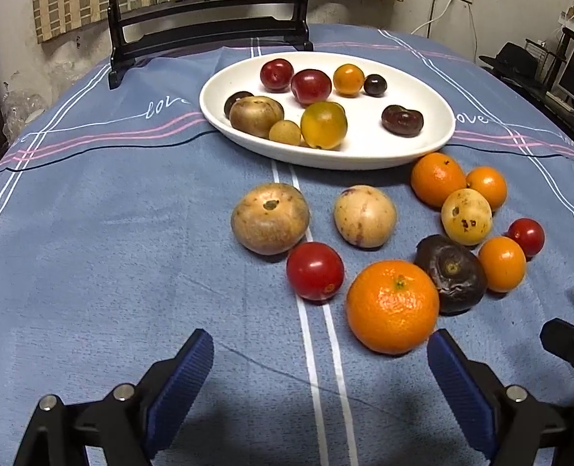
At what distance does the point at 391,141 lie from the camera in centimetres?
25.6

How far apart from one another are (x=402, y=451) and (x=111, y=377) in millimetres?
148

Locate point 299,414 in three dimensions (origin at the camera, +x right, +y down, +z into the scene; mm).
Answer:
(4, 82, 118)

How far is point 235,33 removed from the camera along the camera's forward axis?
0.451 m

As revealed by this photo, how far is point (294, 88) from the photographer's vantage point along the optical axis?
0.918ft

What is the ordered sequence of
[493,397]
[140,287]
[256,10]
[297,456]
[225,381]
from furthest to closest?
[256,10] > [140,287] > [225,381] > [297,456] > [493,397]

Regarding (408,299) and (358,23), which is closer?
(408,299)

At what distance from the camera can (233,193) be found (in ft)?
0.707

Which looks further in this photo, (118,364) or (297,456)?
(118,364)

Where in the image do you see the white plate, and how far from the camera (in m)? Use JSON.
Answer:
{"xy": [416, 155], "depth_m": 0.200}

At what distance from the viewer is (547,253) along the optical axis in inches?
6.87

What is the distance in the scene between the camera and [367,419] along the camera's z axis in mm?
115

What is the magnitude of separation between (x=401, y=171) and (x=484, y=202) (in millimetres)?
81

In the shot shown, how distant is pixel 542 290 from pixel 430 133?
0.178 metres

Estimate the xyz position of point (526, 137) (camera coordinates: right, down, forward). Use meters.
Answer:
(0.315, -0.136, 0.292)

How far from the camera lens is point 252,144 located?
0.210 meters

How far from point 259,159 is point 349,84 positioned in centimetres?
15.5

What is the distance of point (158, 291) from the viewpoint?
0.522ft
